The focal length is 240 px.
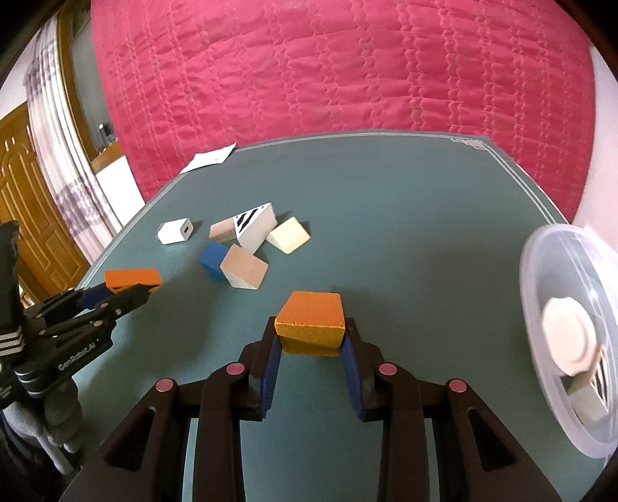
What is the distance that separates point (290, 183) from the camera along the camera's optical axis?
1.113ft

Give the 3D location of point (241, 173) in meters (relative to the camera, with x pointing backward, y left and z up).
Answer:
(-0.416, 0.128, 0.165)

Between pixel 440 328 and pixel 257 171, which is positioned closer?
pixel 440 328

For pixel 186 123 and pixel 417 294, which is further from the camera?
pixel 186 123

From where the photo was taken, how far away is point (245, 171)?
419 millimetres

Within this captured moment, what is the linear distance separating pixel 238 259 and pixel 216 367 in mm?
95

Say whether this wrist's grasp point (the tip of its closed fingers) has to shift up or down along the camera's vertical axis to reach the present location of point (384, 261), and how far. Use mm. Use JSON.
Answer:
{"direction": "up", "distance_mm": 37}

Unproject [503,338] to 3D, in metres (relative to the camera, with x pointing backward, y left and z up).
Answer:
(-0.123, -0.140, -0.055)

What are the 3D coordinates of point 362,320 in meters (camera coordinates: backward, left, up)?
(-0.165, -0.038, -0.042)

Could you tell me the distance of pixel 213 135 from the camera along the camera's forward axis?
0.586m

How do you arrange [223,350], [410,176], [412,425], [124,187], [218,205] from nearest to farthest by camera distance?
[412,425]
[223,350]
[410,176]
[218,205]
[124,187]

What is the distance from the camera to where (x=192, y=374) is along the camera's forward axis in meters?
0.154

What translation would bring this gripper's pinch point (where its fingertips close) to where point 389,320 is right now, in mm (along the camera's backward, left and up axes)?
(-31, -56, -6)

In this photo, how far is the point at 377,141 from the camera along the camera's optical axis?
41.6 centimetres

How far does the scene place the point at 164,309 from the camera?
0.686 ft

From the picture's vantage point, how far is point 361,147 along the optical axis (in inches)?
15.80

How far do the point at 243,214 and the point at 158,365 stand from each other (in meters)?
0.171

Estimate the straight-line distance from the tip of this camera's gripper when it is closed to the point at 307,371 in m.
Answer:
0.039

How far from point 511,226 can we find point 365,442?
26.0cm

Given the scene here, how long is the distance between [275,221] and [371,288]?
0.443ft

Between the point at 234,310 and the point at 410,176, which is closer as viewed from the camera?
the point at 234,310

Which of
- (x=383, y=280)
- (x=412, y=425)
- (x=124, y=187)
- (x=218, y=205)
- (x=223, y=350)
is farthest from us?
(x=124, y=187)

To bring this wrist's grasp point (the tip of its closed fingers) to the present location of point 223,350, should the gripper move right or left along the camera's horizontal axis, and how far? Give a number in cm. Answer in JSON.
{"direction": "left", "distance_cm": 6.8}

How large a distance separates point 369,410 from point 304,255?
0.567 ft

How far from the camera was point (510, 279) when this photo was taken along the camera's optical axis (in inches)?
6.05

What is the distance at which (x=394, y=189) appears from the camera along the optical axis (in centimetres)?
28.0

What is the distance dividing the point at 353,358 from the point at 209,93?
715 mm
